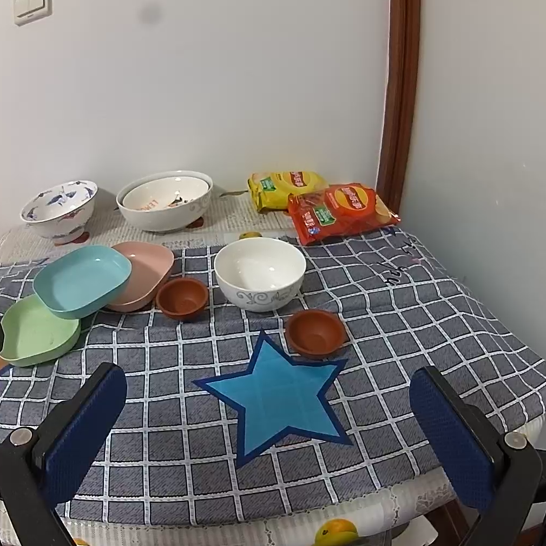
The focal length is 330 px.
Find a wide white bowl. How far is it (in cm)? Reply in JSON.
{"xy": [260, 272], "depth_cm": 48.9}
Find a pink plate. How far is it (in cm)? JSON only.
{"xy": [152, 260], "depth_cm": 52.3}
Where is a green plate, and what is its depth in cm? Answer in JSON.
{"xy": [38, 336], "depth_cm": 39.6}
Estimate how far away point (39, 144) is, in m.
0.588
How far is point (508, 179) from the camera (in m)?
0.449
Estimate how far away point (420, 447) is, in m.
0.282
